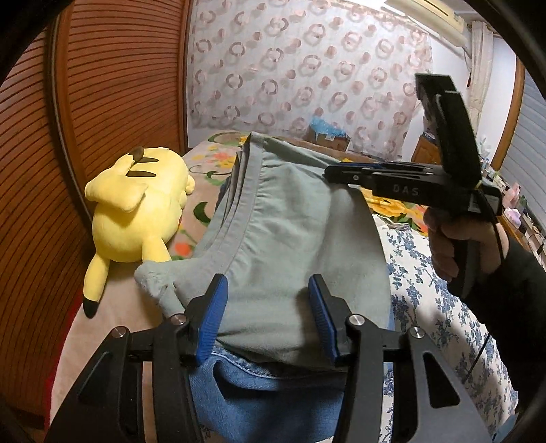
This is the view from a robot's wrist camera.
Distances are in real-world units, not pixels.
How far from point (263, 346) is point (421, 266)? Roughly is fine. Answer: 31 centimetres
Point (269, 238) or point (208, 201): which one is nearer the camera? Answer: Point (269, 238) is nearer the lens.
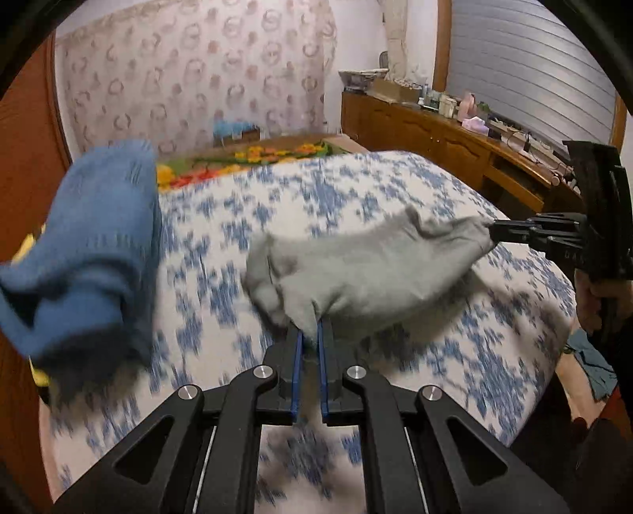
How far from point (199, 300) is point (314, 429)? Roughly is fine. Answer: 14 centimetres
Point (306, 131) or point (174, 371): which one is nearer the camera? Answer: Point (174, 371) is nearer the lens.
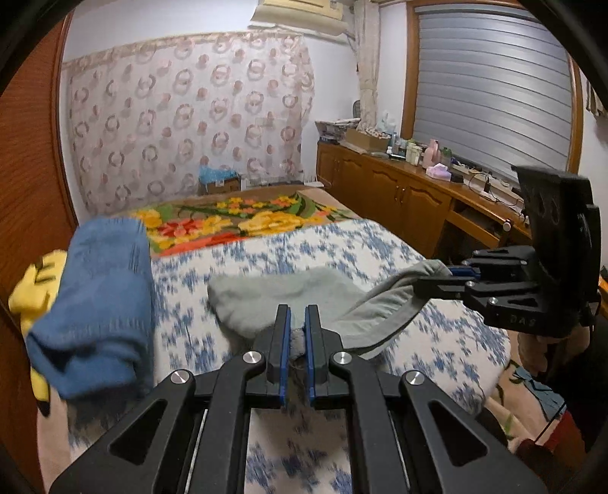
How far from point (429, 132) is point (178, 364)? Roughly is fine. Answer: 207 centimetres
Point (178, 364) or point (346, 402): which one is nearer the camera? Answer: Point (346, 402) is nearer the lens.
